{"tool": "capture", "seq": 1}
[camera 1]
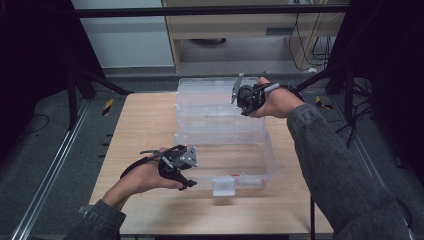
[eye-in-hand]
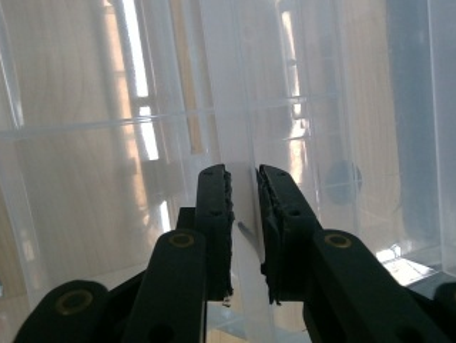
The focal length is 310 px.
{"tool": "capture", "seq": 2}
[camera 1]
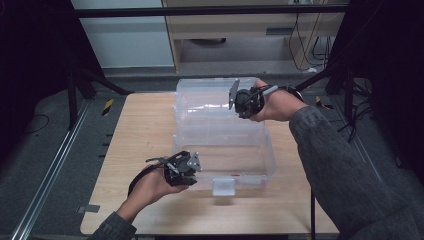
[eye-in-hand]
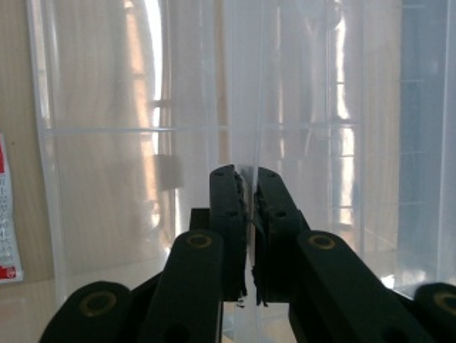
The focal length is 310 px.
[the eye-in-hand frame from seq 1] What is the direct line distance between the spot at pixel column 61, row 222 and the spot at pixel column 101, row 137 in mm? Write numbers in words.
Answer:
seventy-five millimetres
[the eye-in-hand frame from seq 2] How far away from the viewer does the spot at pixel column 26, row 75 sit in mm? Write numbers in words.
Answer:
two hundred thirty-six millimetres
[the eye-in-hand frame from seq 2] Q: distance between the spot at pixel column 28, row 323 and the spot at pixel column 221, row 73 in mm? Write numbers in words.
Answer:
two hundred seventy-nine millimetres
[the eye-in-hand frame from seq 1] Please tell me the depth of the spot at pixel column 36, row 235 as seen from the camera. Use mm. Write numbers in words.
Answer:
two hundred thirty-eight millimetres
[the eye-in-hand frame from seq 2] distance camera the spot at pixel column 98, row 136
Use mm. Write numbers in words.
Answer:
two hundred sixty-one millimetres
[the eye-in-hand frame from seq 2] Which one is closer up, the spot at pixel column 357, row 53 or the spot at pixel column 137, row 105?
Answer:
the spot at pixel column 137, row 105
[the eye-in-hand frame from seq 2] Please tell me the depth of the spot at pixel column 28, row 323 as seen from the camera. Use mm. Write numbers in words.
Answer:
two hundred fifty-three millimetres
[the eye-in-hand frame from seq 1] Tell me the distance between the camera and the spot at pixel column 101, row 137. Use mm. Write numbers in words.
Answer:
two hundred fifty millimetres
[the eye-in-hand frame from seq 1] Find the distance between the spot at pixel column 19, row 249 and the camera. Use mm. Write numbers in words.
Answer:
two hundred thirty-six millimetres
